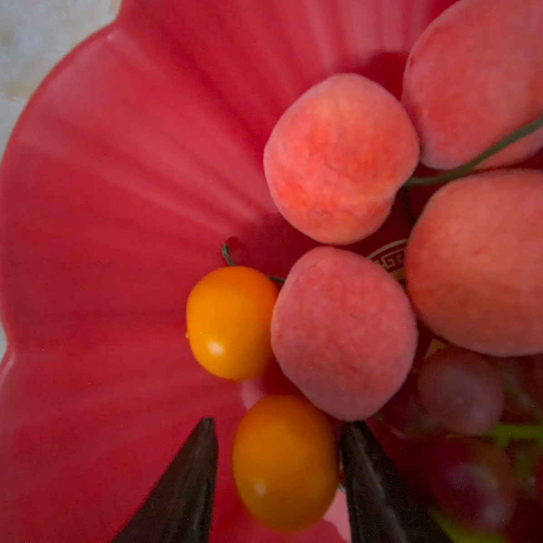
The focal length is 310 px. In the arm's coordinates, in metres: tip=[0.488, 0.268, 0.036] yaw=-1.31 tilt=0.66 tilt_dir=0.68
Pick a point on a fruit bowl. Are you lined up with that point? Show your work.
Fruit bowl: at (131, 182)
Where the gripper would land if lowered straight down: (275, 432)
Offset right in the image ~ -0.043 m
Offset up in the image ~ 0.074 m
Image right, in the arm's axes = (cos(yaw), sin(yaw)) = (cos(-1.31), sin(-1.31)) = (0.258, -0.966)
Image up, in the arm's axes = (-sin(yaw), cos(yaw)) = (0.966, 0.258)
Move = offset right * image right + offset up * image up = -0.043 * (0.258, -0.966) + 0.074 * (0.966, 0.258) = (0.060, 0.061) m
Goal = tip + move = (0.488, 0.268) + (0.060, 0.061) = (0.548, 0.329) m
Length of the move = sqrt(0.060**2 + 0.061**2) = 0.086 m
Lined up (within 0.02 m)? 0.086 >= 0.02, so no
